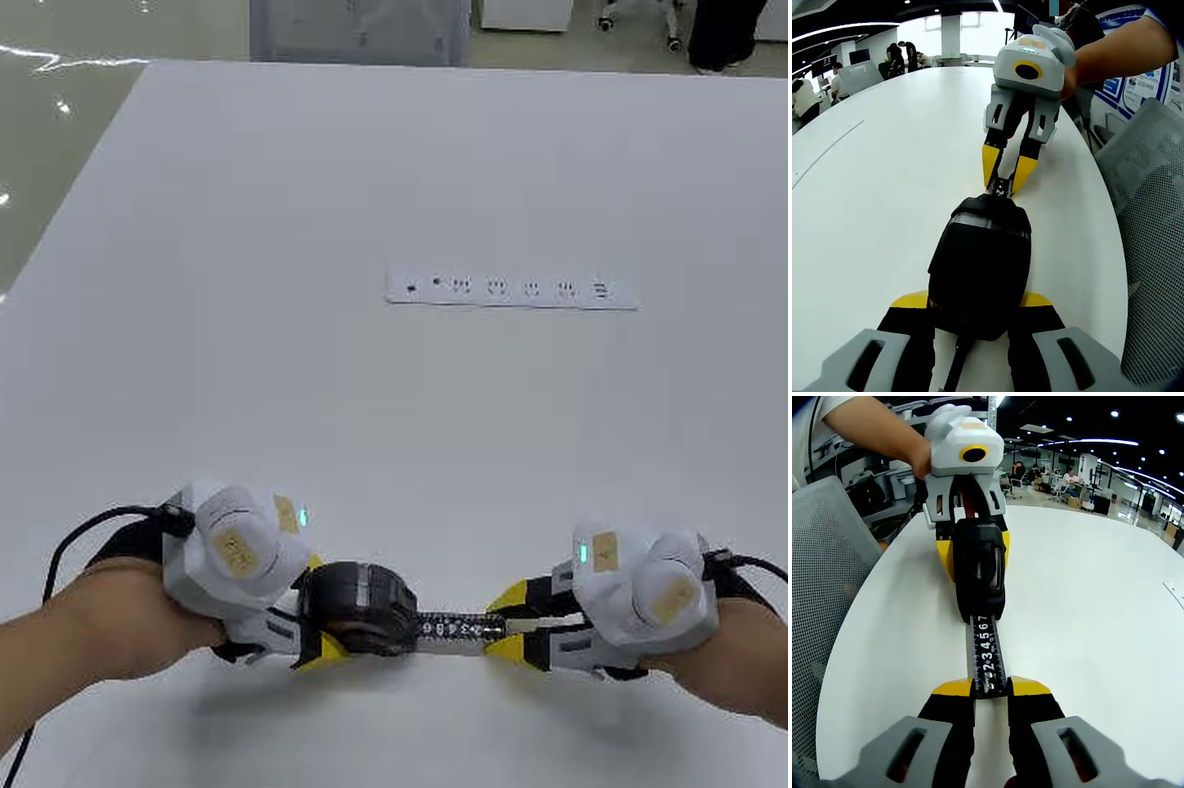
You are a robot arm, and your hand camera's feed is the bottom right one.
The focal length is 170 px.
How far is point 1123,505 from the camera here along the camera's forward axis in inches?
151.19

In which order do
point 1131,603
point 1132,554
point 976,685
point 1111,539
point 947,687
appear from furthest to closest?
point 1111,539
point 1132,554
point 1131,603
point 976,685
point 947,687

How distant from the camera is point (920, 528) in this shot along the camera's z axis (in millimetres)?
376

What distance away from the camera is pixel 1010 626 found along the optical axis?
0.551ft

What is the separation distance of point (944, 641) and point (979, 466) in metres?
0.19

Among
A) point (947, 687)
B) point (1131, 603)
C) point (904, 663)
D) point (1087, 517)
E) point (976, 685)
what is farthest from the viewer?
point (1087, 517)

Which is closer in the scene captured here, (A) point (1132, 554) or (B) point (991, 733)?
(B) point (991, 733)

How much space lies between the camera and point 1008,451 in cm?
434.8

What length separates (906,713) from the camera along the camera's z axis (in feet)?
0.32

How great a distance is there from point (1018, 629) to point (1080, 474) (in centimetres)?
632.9

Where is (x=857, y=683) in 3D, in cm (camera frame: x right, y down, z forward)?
(-12.1, 8.4, 10.9)

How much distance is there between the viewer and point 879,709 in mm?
97

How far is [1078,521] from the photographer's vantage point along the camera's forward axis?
46.5cm

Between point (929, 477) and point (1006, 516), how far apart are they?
0.995ft

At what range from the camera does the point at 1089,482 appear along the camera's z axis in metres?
3.89

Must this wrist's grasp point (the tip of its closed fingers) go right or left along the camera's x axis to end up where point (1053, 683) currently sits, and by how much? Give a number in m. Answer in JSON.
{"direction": "right", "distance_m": 0.052}

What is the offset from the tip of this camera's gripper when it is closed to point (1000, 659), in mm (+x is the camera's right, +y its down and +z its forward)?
(7, -13, 1)

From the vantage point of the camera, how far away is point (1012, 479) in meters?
4.10

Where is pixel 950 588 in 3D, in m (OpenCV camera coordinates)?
(-0.046, -0.005, 0.211)

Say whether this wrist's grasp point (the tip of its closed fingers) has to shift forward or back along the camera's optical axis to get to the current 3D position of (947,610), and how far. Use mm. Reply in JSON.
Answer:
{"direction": "forward", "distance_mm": 59}

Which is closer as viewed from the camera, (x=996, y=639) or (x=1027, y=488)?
(x=996, y=639)

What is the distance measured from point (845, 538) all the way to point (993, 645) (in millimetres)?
283

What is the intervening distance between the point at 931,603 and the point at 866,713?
0.14 meters

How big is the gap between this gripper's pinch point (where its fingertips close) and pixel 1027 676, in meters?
0.03

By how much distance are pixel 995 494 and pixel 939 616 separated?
6.25 inches

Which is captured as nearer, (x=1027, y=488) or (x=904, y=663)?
(x=904, y=663)

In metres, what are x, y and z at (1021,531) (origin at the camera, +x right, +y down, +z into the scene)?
(0.073, -0.129, 0.353)
